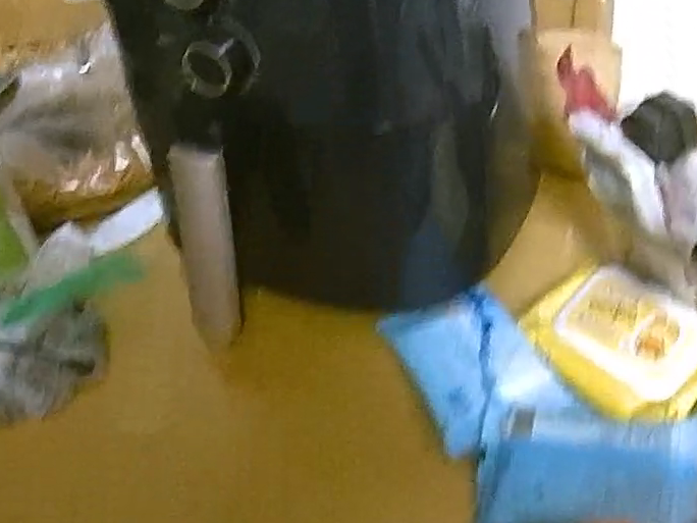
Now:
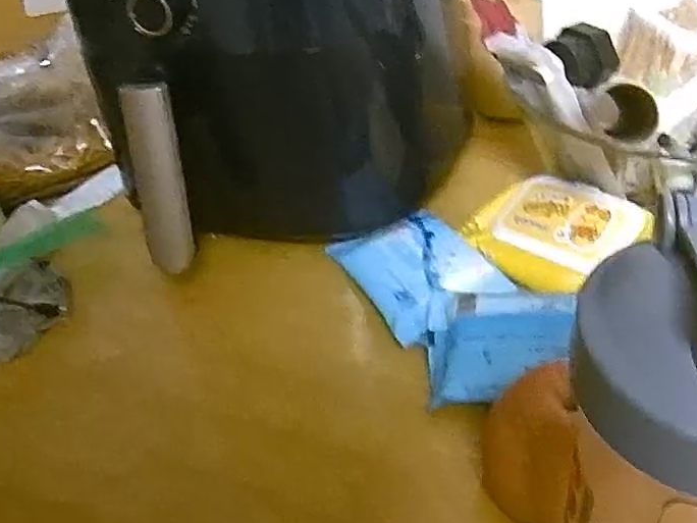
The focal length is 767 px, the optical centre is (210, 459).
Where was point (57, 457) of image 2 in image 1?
out of view
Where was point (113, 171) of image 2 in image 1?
[154, 197]
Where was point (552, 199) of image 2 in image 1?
[620, 300]
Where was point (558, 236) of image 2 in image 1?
[623, 345]
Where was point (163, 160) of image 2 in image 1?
[214, 235]
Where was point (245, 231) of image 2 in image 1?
[294, 291]
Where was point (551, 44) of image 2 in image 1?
[633, 118]
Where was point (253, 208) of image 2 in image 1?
[304, 272]
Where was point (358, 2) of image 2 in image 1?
[438, 73]
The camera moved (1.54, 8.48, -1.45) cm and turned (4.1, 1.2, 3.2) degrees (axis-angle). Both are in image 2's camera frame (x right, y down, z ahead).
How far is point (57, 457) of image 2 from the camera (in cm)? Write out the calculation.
Match in image 1: out of view, so can't triangulate
Depth ~ 44.9 cm
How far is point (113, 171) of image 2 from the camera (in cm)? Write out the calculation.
Match in image 1: (154, 197)
Lens distortion: too large to triangulate
Depth ~ 65.5 cm
